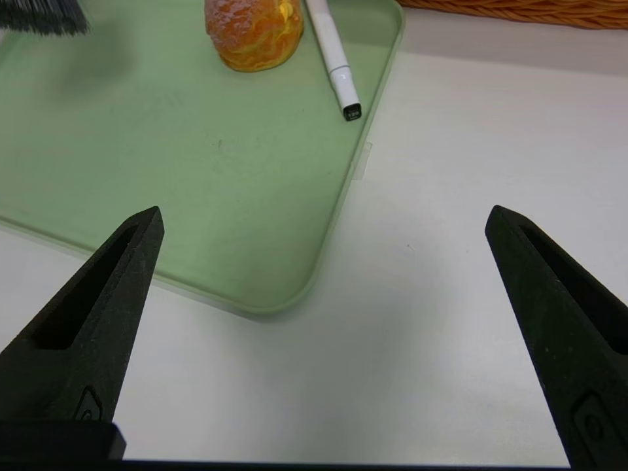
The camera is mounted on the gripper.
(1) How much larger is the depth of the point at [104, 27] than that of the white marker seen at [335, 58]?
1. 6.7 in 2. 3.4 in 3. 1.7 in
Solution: 2
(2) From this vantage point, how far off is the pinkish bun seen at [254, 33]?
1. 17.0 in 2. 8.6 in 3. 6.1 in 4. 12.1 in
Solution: 4
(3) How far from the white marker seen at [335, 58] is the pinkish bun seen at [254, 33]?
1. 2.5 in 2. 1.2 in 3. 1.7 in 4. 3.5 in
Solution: 1
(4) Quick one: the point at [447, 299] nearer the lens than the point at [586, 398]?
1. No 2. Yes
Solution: 1
